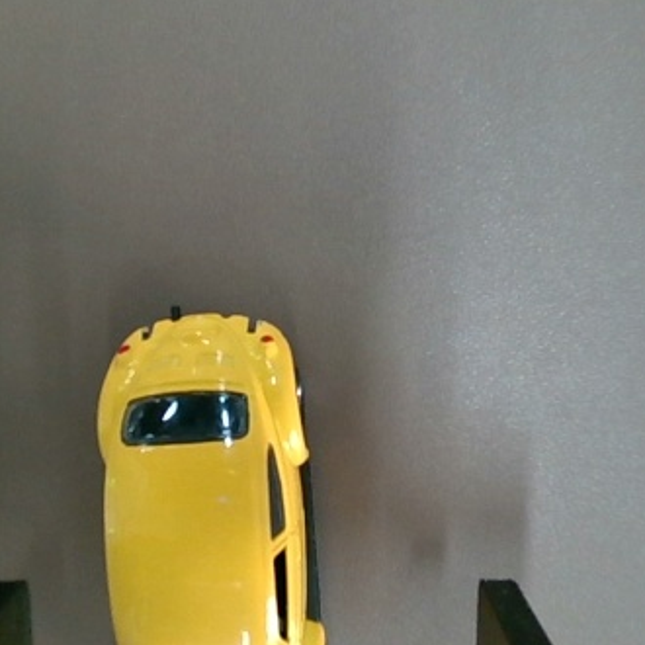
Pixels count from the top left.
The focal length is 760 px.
To point right at the yellow beetle car seen at column 208, row 544, I need to shift 0.8 centimeters to the left and 1.7 centimeters up.
